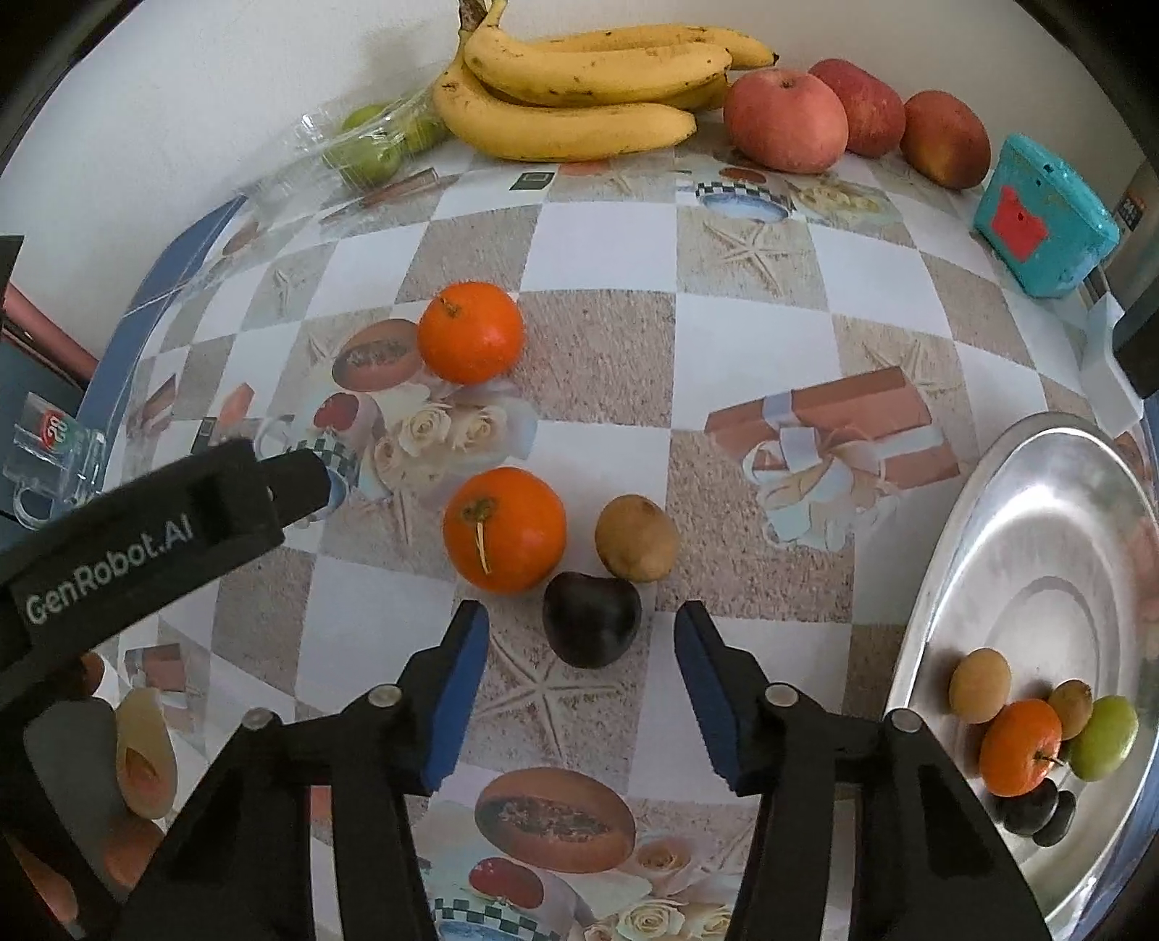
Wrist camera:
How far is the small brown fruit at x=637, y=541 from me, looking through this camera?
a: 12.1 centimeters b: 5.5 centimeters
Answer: a
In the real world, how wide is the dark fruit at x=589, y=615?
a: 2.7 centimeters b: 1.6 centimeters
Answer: a
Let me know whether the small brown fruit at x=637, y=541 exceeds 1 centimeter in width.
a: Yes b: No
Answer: a
